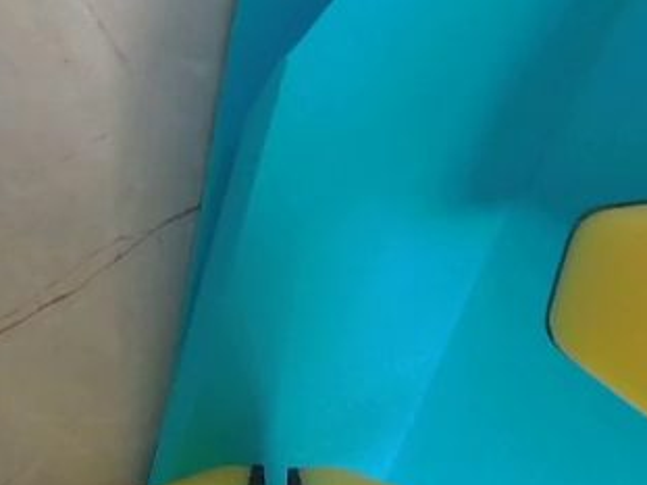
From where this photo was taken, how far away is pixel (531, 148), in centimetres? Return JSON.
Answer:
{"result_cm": 11.0}
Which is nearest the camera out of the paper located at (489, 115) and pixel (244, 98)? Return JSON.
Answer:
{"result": "pixel (244, 98)"}
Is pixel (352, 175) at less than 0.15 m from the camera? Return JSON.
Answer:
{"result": true}
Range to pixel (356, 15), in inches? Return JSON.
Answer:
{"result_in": 3.2}
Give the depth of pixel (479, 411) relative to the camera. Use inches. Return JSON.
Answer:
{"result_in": 4.6}
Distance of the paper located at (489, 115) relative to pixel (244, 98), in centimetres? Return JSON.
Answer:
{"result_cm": 3.6}
